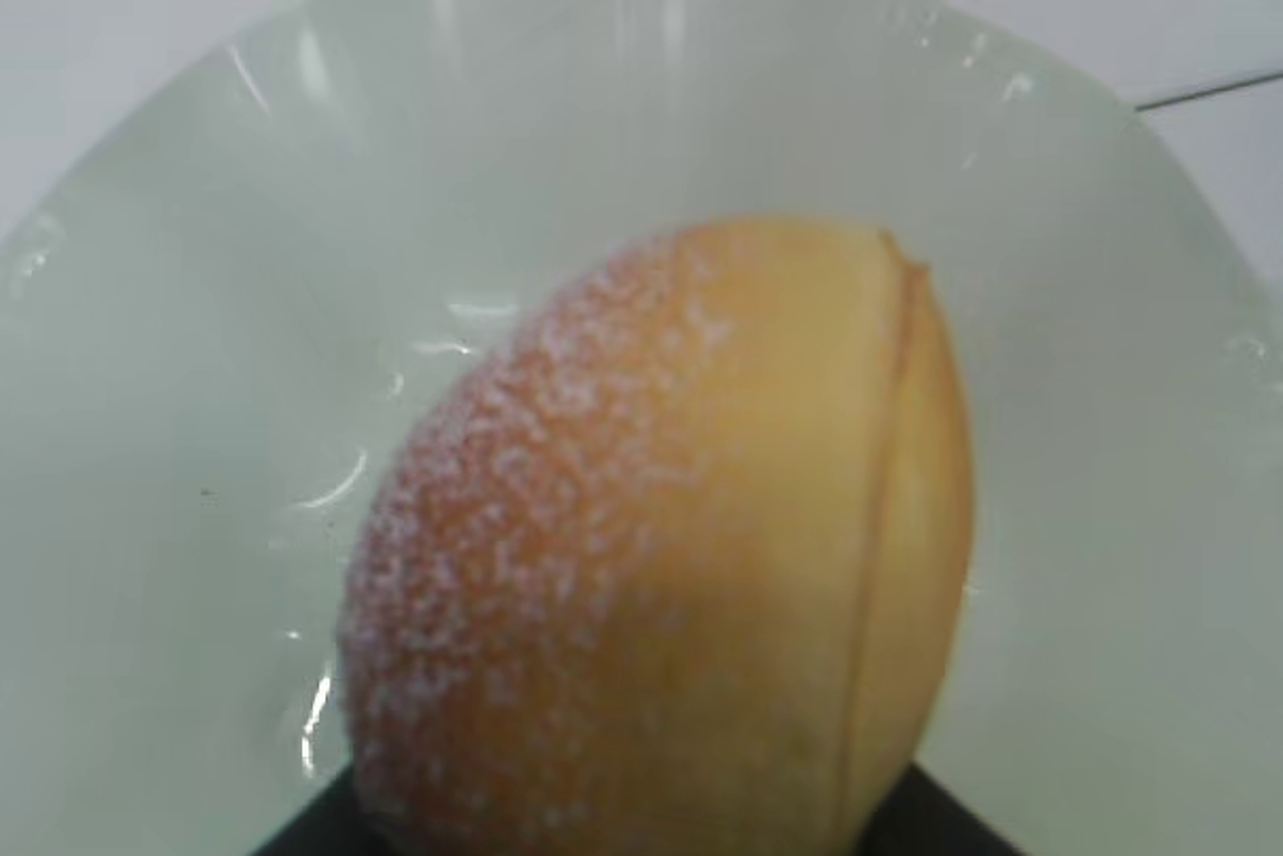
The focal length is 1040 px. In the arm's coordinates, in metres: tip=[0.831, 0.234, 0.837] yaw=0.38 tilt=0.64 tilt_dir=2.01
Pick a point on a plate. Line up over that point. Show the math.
Plate: at (121, 485)
Going straight down, the gripper lands at: (627, 746)
Offset right in the image ≈ -0.084 m
Offset up in the image ≈ 0.041 m
Image right, in the arm's axes = (cos(yaw), sin(yaw)) = (cos(0.38), sin(0.38)) = (0.929, 0.371)
Image up, in the arm's axes = (-sin(yaw), cos(yaw)) = (-0.371, 0.929)
Move = offset right × image right + offset up × image up = -0.084 × (0.929, 0.371) + 0.041 × (-0.371, 0.929) = (-0.093, 0.007) m
Goal = tip + move = (0.831, 0.234) + (-0.093, 0.007) = (0.738, 0.241) m
Length of the move = √((-0.093)² + 0.007²) = 0.093 m
Lined up before the move (within 0.02 m)? 0.093 ≥ 0.02, so no
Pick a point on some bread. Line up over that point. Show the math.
Bread: at (673, 613)
Going straight down, the gripper lands at: (627, 746)
Offset right in the image ≈ 0.005 m
Offset up in the image ≈ 0.009 m
Image right, in the arm's axes = (cos(yaw), sin(yaw)) = (cos(0.38), sin(0.38)) = (0.929, 0.371)
Image up, in the arm's axes = (-sin(yaw), cos(yaw)) = (-0.371, 0.929)
Move = offset right × image right + offset up × image up = 0.005 × (0.929, 0.371) + 0.009 × (-0.371, 0.929) = (0.001, 0.010) m
Goal = tip + move = (0.831, 0.234) + (0.001, 0.010) = (0.832, 0.244) m
Length of the move = √(0.001² + 0.010²) = 0.010 m
Lined up before the move (within 0.02 m)? 0.010 < 0.02, so yes
